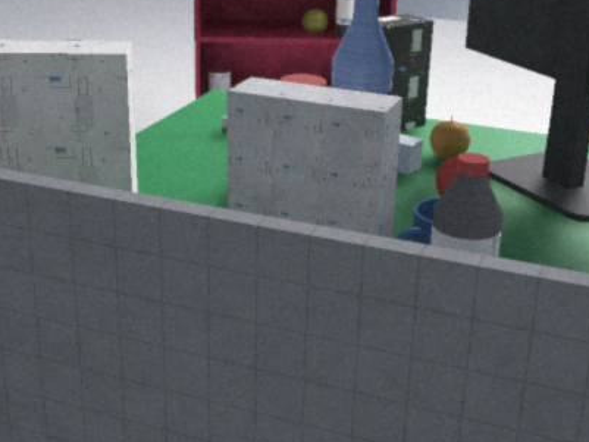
3D distance between the box located at 313,154 and point 199,229 ... 26 cm
the box located at 313,154 distance to camera ... 99 cm
shallower of point 199,229 and point 71,121 ... Point 199,229
distance camera to point 273,226 ... 74 cm
